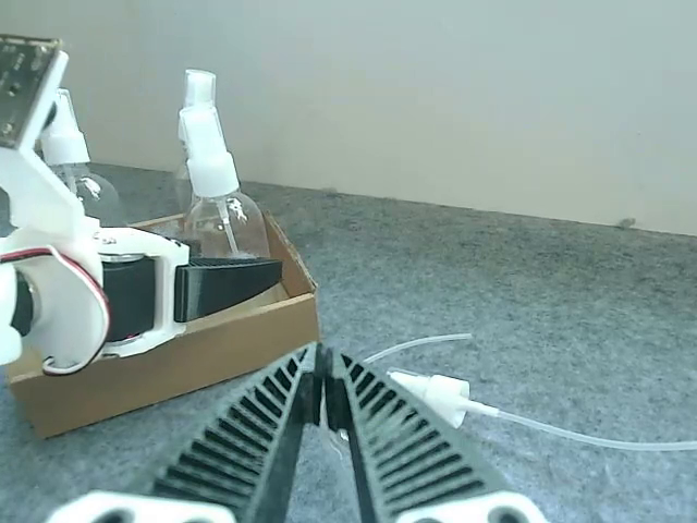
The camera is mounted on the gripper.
Of the two, point (61,365) and point (534,464), which one is farther back?

Point (534,464)

How much depth separates point (171,268) from point (581,397)?

5.3 cm

Find the depth of point (468,121).

41.5 cm

Of point (26,187) and point (528,374), which one is farther from the camera?

Point (528,374)

